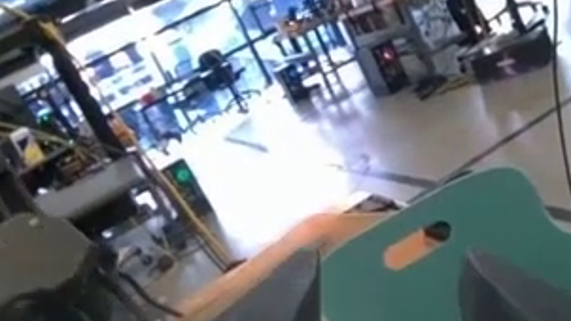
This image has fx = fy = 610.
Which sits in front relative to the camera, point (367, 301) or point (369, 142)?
point (367, 301)
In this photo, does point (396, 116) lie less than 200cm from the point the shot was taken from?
No.
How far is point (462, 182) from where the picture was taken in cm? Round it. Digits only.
47
